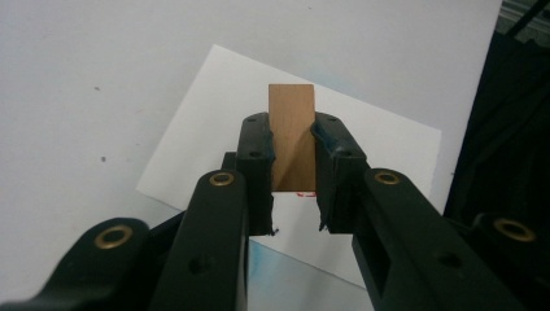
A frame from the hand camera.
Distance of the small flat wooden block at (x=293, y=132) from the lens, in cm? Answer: It's about 10.3 cm away.
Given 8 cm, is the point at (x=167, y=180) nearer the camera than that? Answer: Nope
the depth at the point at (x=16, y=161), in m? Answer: Roughly 0.153 m from the viewpoint.
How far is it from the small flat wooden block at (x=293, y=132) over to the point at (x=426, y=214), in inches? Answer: Estimated: 2.1 in.
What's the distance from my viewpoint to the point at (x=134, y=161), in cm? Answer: It's 15.5 cm away.
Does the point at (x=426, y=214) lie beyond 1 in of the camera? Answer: Yep
